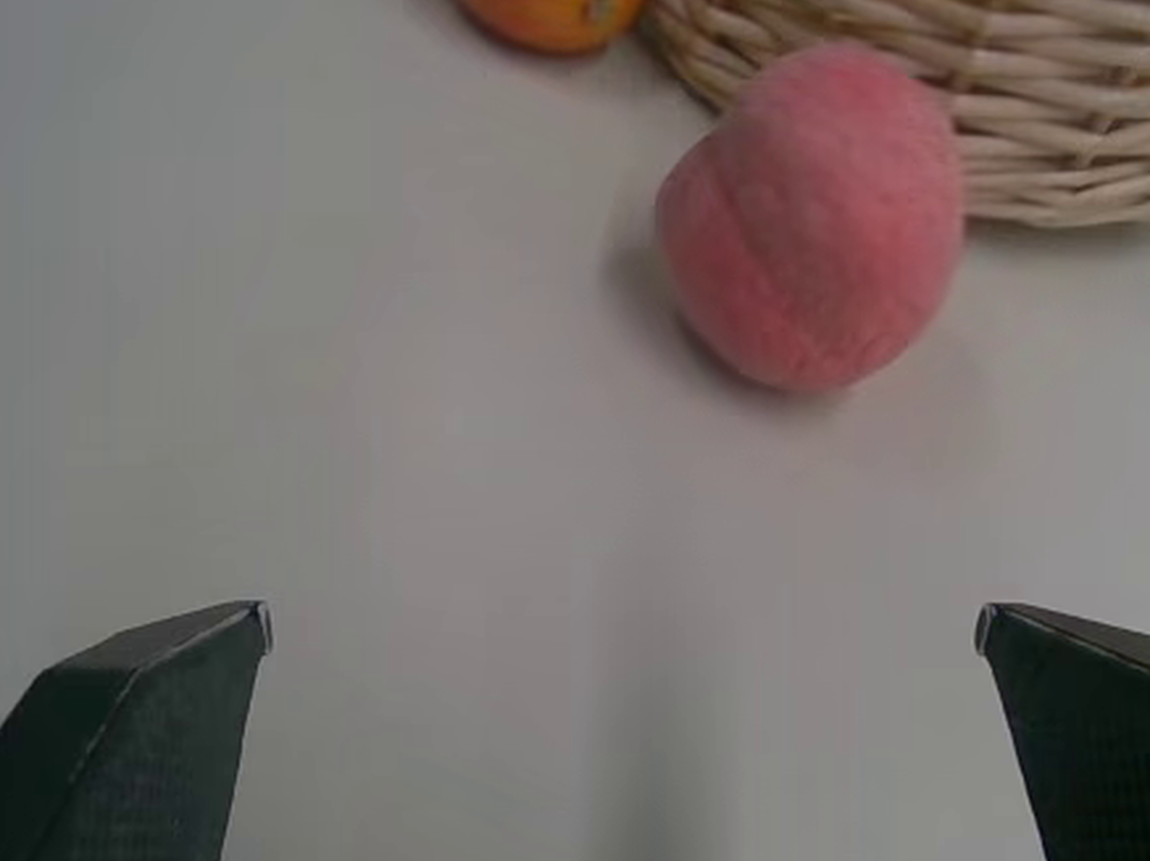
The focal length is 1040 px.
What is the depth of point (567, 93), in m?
0.271
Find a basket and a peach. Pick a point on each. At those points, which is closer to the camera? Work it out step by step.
Basket: pixel (1043, 40), depth ~ 22.2 cm
Peach: pixel (814, 219), depth ~ 19.2 cm
Comparison: 19.2 < 22.2
Answer: peach
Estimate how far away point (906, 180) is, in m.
0.187
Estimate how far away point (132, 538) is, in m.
0.176
